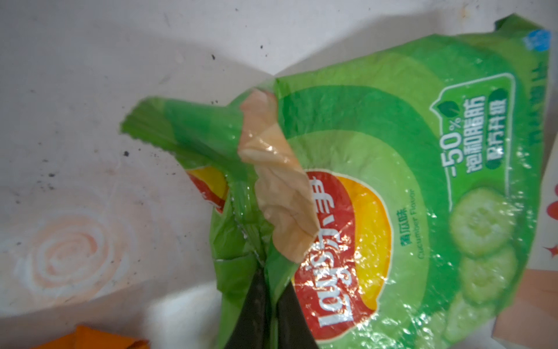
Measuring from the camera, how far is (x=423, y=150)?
9.7cm

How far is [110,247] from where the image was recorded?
9.2 centimetres

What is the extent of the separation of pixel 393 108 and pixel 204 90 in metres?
0.093

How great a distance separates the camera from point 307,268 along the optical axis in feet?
0.302

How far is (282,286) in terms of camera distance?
0.073 metres

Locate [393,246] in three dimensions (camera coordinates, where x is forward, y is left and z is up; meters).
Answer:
(0.100, -0.062, -0.038)

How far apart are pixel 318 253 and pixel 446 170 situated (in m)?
0.077

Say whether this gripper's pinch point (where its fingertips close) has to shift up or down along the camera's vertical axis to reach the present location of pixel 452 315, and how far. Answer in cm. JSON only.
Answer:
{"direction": "down", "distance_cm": 2.7}

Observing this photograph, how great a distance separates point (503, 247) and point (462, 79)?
9.2 centimetres

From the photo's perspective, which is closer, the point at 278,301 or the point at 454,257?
the point at 278,301

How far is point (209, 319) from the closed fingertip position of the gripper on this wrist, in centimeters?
4.4

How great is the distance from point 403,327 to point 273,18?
0.553 feet

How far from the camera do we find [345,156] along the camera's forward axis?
0.093 metres

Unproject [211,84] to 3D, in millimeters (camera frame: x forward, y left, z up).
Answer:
(98, 30, 39)

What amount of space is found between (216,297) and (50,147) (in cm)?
10.1

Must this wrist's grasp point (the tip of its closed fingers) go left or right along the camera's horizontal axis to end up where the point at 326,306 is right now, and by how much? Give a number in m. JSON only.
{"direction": "right", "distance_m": 0.027}

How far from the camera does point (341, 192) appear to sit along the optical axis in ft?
0.310

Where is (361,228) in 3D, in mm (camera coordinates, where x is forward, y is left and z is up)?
(97, -45, -28)

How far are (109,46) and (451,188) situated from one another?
17.6 centimetres

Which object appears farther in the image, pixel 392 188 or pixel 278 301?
pixel 392 188

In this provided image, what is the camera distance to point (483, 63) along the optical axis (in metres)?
0.095

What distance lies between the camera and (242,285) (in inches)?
3.54

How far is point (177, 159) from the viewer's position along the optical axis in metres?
0.095

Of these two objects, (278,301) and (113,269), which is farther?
(113,269)

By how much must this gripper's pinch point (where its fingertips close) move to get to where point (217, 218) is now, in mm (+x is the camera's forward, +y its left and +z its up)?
(3, 26, 28)
